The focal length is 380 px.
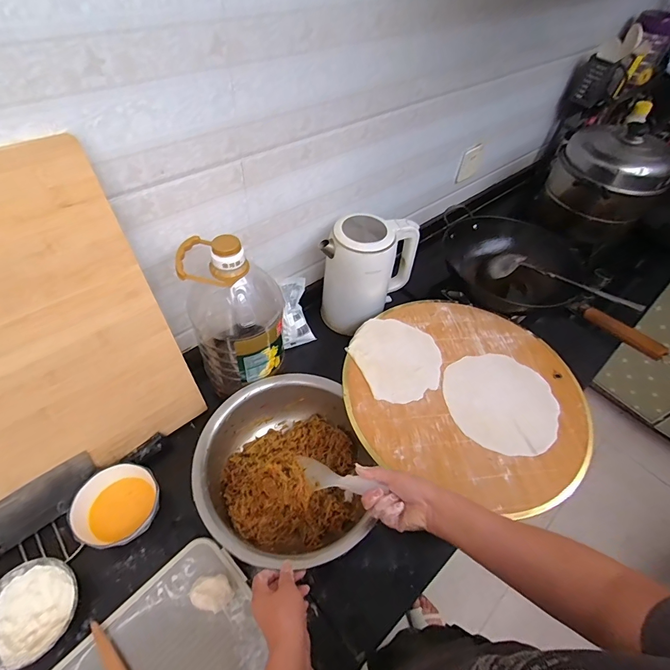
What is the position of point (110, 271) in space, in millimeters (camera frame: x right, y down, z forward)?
(-305, -86, 516)

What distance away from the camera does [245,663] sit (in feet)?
1.711

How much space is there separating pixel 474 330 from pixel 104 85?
73.7 cm

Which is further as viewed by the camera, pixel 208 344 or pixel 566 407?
pixel 566 407

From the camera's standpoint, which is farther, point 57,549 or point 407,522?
point 57,549

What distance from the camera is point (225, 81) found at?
1.708 ft

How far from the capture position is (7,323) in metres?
0.463

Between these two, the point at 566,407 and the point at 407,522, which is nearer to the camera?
the point at 407,522

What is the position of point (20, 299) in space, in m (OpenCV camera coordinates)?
(-0.381, -0.043, 0.460)

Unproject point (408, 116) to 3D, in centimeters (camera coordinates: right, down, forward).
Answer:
(15.9, -47.2, 82.2)

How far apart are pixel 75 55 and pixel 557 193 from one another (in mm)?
1150

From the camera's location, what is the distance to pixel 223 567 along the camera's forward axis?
0.585 meters

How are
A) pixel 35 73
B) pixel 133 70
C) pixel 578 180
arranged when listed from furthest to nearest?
1. pixel 578 180
2. pixel 133 70
3. pixel 35 73

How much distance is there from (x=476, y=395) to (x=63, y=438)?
2.286 feet

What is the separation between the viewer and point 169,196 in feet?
1.852

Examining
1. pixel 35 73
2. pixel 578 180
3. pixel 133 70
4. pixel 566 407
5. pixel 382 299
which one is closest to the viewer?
pixel 35 73

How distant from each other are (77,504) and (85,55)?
0.597 metres

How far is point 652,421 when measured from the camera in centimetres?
158.7

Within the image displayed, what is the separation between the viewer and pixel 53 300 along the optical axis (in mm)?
484

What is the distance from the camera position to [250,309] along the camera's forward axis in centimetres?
61.3

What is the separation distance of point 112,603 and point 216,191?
0.648 metres

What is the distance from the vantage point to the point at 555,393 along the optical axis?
0.736 metres

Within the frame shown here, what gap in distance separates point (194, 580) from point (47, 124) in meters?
0.632
